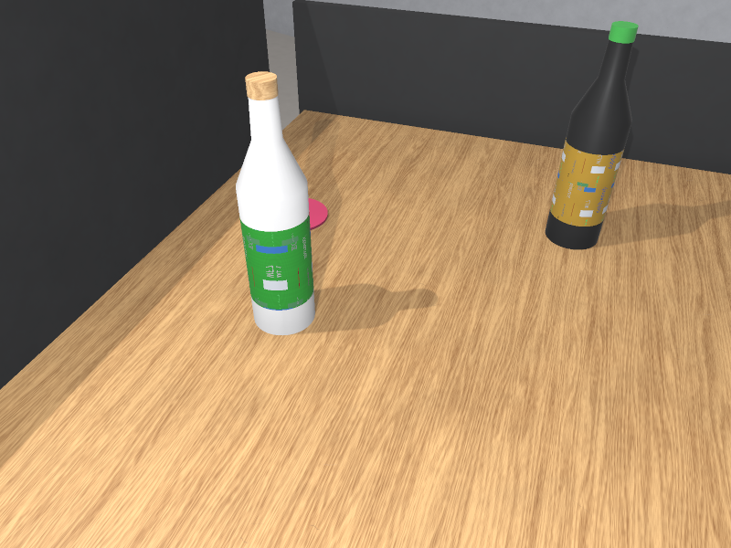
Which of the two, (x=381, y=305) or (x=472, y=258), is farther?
(x=472, y=258)

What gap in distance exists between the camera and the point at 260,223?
2.094 ft

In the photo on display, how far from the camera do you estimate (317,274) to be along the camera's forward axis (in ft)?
2.724

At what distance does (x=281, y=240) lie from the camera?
652 millimetres

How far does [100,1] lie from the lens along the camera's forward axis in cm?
79.4

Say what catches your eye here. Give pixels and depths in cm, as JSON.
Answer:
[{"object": "bottle", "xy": [274, 218], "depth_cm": 63.4}]

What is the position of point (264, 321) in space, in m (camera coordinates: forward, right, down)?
(0.729, -0.120, 0.057)

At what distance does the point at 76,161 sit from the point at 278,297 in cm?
35.4

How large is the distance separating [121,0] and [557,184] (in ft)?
2.129

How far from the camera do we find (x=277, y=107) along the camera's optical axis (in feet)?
1.949

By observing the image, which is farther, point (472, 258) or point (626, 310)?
point (472, 258)

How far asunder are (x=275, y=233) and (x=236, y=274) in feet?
0.674

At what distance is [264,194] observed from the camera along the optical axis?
619 mm

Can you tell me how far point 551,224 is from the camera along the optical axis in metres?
0.886

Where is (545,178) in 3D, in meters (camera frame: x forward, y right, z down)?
(1.045, 0.309, -0.163)

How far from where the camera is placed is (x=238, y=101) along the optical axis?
117.7cm

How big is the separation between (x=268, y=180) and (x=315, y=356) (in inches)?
8.46
